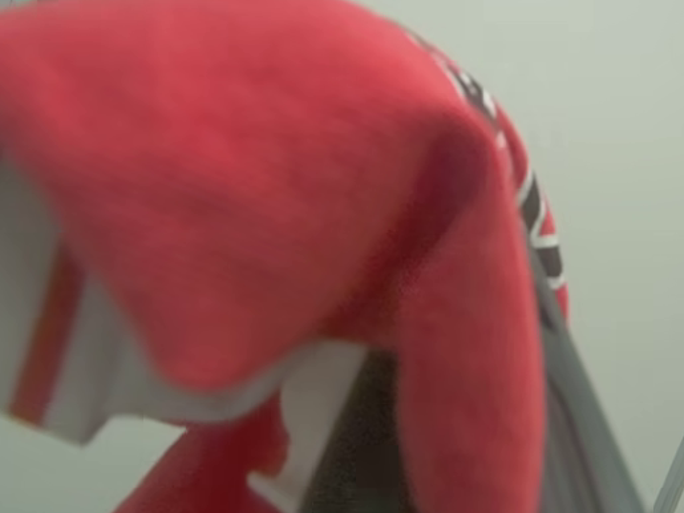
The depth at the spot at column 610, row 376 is 93 cm.
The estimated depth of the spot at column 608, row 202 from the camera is 82 cm.
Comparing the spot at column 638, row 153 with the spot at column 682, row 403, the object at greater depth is the spot at column 682, row 403.
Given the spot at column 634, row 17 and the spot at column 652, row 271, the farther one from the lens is the spot at column 652, row 271.
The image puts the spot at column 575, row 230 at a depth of 81 cm.
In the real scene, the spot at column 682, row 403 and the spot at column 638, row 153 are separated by 48 cm, point to point.
